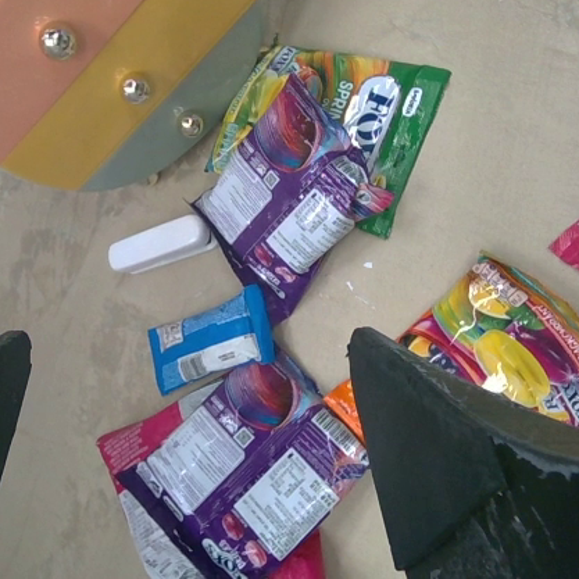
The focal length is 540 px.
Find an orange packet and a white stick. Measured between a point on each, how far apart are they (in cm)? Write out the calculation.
Orange packet: at (524, 358), depth ≈ 34.4 cm
White stick: at (164, 246), depth ≈ 47.8 cm
Difference in the image plane ≈ 25.4 cm
Depth difference = 47.8 − 34.4 = 13.4 cm
Total distance = √(difference in the image plane² + depth difference²) = √(25.4² + 13.4²) = 28.7 cm
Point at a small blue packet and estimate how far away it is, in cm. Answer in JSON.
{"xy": [211, 340], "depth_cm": 45.1}
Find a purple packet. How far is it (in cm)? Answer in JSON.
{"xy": [288, 192], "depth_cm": 41.7}
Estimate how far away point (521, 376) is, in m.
0.343
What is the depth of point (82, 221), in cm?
58.4
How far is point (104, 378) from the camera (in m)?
0.542
